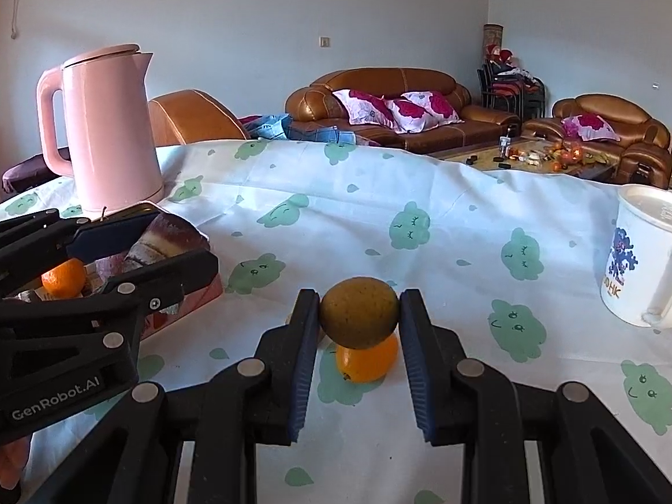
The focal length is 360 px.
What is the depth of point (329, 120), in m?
2.505
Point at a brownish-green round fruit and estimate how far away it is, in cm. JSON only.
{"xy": [359, 312], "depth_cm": 11.0}
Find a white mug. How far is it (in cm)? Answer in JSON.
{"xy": [635, 296], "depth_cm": 20.9}
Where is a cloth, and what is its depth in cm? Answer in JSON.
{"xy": [373, 492], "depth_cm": 12.7}
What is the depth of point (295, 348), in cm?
8.5
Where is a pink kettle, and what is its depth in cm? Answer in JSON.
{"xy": [113, 166], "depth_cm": 38.5}
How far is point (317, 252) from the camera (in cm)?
33.2
